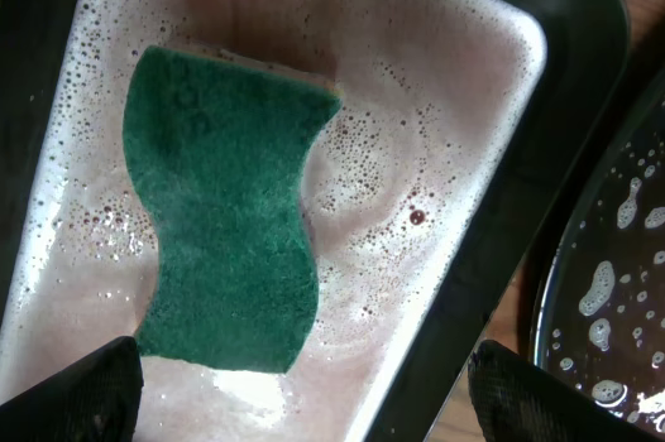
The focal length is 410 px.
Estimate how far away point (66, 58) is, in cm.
15.1
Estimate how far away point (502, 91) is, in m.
0.177
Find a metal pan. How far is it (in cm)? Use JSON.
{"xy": [439, 56], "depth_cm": 16.9}
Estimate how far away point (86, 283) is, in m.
0.176
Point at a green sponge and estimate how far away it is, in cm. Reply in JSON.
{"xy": [225, 120], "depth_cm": 13.6}
